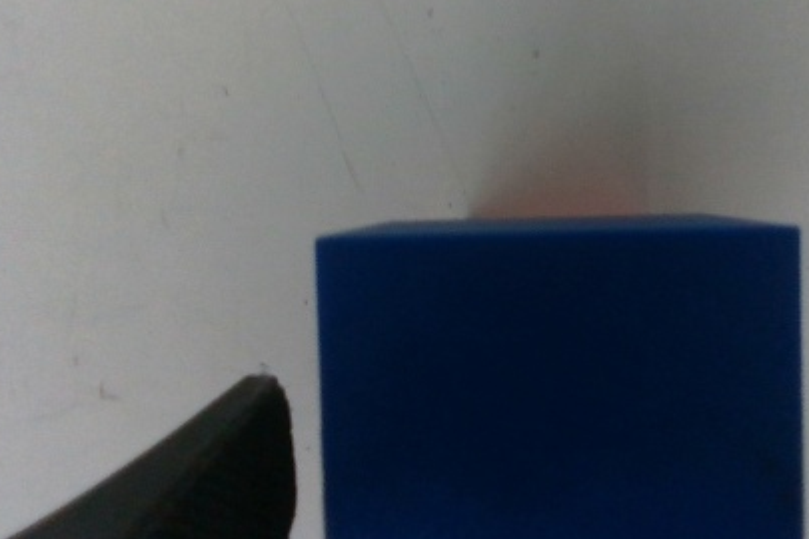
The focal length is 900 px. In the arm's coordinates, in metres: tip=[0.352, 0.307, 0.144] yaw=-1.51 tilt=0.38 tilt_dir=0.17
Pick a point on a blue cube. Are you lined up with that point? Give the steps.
Blue cube: pixel (560, 356)
Spot straight below the gripper: (562, 422)
Offset right in the image ≈ 0.000 m
Offset up in the image ≈ 0.010 m
Image right, in the arm's axes = (cos(yaw), sin(yaw)) = (cos(-1.51), sin(-1.51)) = (0.061, -0.998)
Image up, in the arm's axes = (-sin(yaw), cos(yaw)) = (0.998, 0.061)
Move = offset right × image right + offset up × image up = 0.000 × (0.061, -0.998) + 0.010 × (0.998, 0.061) = (0.010, 0.001) m
Goal = tip + move = (0.352, 0.307) + (0.010, 0.001) = (0.362, 0.308) m
Length of the move = √(0.010² + 0.001²) = 0.010 m
Lined up (within 0.02 m)? 0.010 < 0.02, so yes
